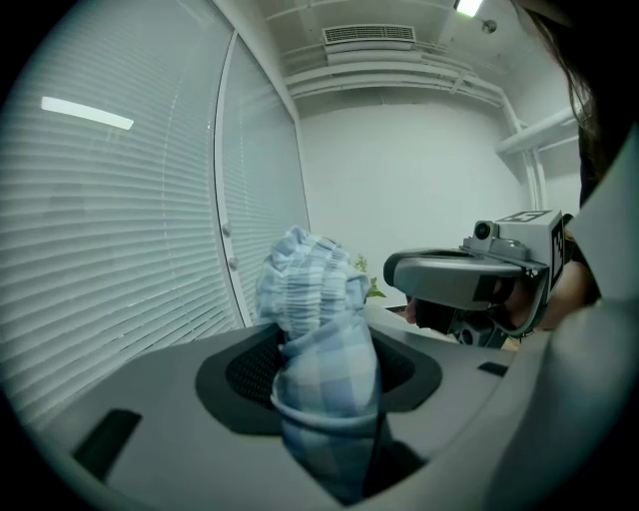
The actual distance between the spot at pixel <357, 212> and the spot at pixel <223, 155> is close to 48 inches.
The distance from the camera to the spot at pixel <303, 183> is 53 inches.
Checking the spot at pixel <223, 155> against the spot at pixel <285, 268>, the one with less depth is the spot at pixel <285, 268>.
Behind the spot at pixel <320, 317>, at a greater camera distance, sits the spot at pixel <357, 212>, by 53 inches.
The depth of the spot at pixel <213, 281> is 14 inches.
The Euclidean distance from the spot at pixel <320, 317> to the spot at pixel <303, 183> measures 58 inches.
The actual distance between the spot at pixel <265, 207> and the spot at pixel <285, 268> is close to 26 inches.
